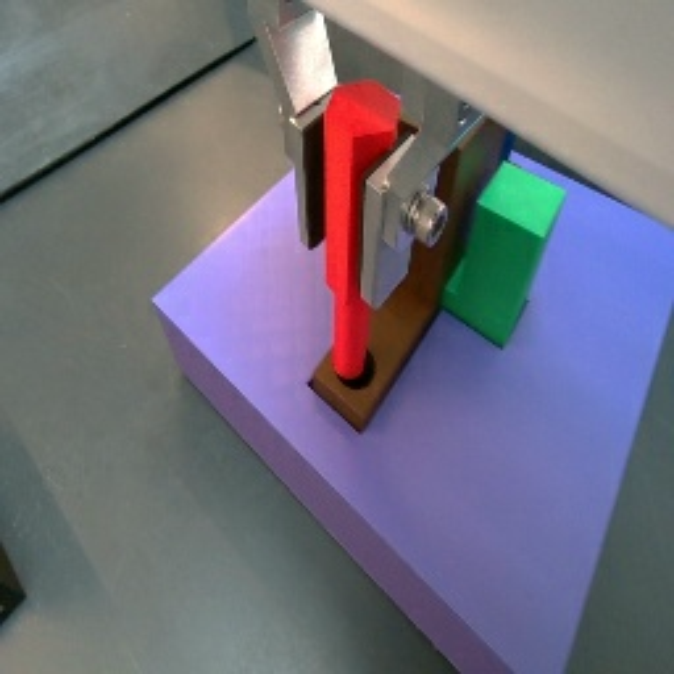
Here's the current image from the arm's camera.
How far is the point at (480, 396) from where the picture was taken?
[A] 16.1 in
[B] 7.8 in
B
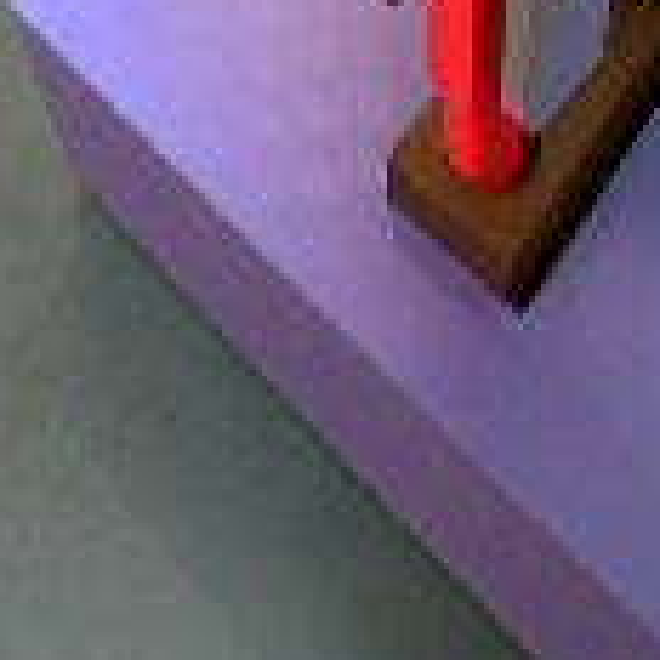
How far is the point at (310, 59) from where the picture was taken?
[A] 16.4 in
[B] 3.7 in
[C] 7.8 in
C
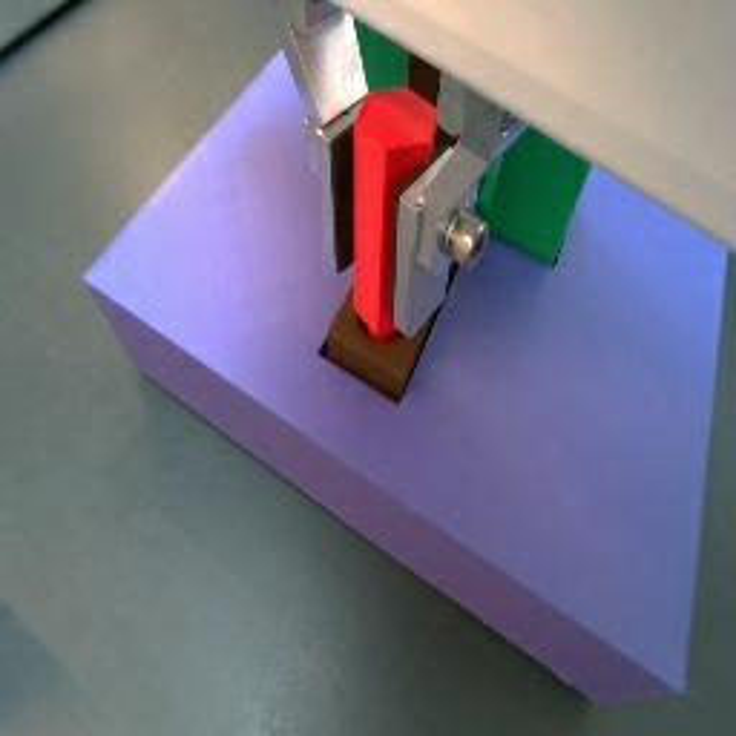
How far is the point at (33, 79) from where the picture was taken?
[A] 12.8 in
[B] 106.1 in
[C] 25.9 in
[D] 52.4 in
A
